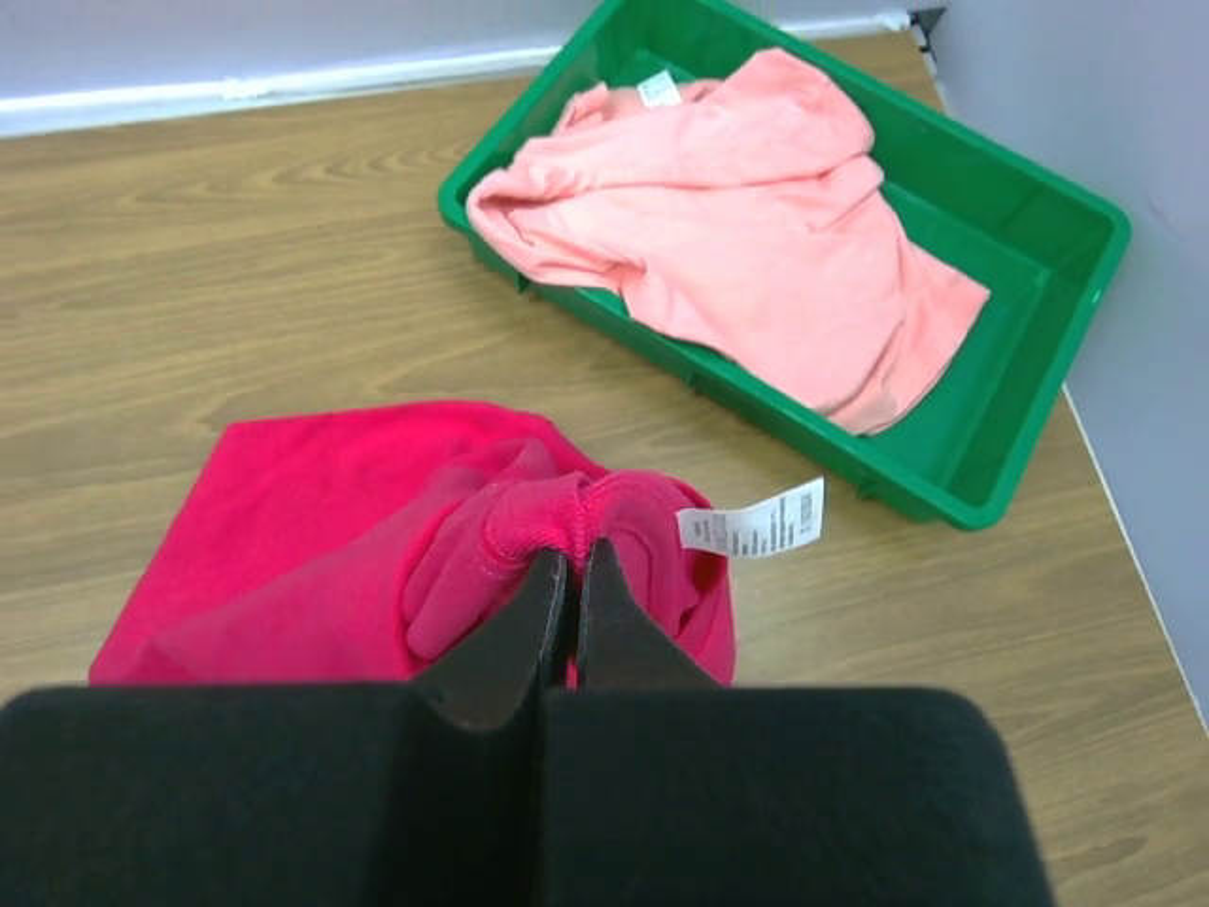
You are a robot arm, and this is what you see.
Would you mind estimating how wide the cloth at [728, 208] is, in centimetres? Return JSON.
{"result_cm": 30.4}
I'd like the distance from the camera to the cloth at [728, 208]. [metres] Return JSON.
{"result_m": 0.492}
